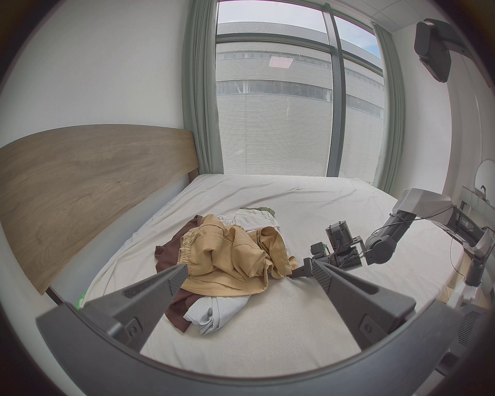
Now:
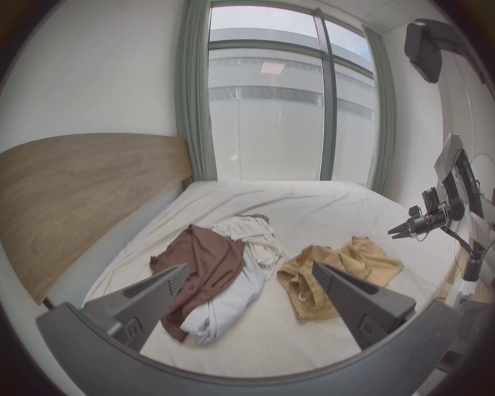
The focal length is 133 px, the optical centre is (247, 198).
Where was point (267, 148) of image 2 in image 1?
[274, 142]
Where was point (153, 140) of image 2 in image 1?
[160, 132]
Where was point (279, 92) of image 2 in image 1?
[287, 87]
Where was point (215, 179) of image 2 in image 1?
[221, 172]
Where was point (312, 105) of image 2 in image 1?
[321, 101]
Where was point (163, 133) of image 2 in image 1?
[170, 125]
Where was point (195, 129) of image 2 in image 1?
[202, 122]
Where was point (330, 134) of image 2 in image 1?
[338, 130]
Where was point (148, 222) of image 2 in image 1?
[154, 213]
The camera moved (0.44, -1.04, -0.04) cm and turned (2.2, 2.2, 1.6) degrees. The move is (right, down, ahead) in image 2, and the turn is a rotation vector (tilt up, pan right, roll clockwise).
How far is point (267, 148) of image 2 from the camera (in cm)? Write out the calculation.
Match in image 1: (274, 142)
Lens distortion: small
Corrected for the turn = (274, 142) rotated by (-2.2, -2.2, -1.6) degrees = (267, 148)
Disparity in x = 267 − 267 = 0 px, too small to triangulate
Depth ≈ 145.9 cm
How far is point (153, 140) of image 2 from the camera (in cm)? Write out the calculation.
Match in image 1: (160, 132)
Lens distortion: too large to triangulate
Depth ≈ 72.3 cm
